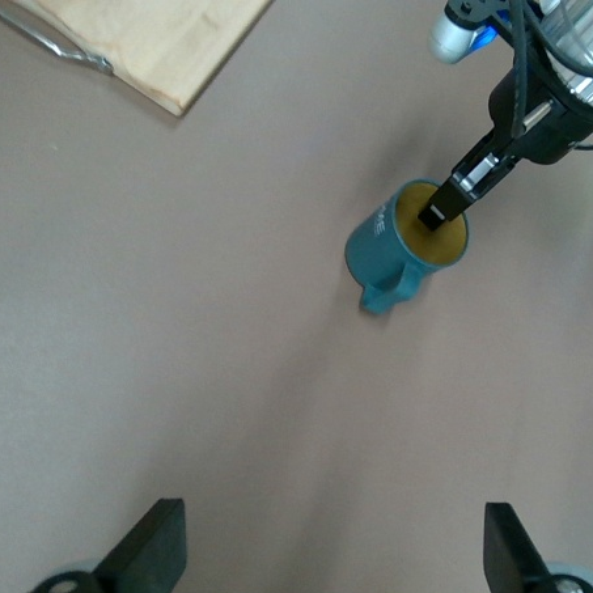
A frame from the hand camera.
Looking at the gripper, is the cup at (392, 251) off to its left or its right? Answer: right
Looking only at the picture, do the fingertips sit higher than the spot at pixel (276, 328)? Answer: no
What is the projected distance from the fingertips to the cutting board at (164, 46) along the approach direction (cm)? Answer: approx. 30.3 centimeters
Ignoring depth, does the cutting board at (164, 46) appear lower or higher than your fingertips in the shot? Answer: higher
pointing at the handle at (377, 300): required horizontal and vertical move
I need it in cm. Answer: right 1.9 centimeters and up 5.3 centimeters
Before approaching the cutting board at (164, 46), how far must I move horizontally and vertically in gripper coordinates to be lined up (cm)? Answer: left 16.9 centimeters and up 27.7 centimeters
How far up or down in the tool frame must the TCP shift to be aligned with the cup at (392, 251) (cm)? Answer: up 9.6 centimeters
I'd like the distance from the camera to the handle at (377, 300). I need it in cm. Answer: approx. 46.7 centimeters
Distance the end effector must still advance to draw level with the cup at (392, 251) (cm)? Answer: approx. 27.8 centimeters
